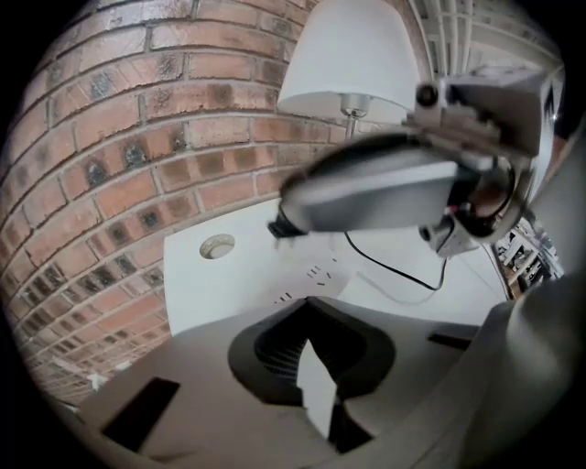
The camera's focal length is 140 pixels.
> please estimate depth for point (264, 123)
~23.6cm
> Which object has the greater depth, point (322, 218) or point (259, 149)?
point (259, 149)
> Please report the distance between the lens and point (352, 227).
~6.0cm
